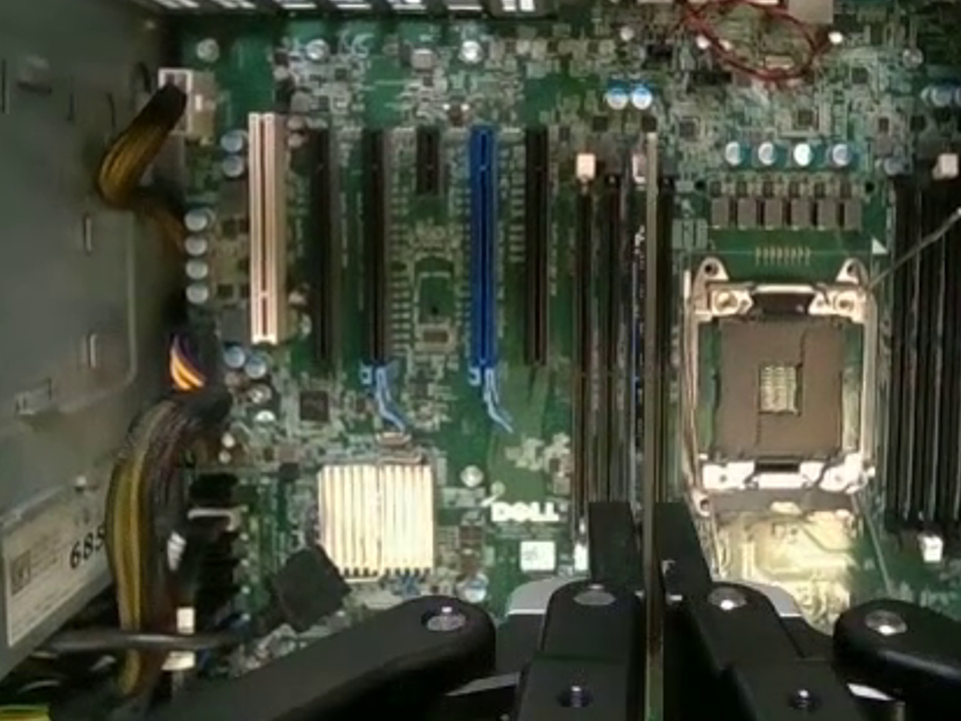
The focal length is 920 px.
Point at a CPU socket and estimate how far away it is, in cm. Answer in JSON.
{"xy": [780, 354], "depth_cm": 36.0}
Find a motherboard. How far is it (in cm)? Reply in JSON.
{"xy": [520, 273], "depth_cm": 35.7}
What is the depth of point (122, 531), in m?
0.28
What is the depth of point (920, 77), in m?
0.35
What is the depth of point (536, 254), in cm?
35.0
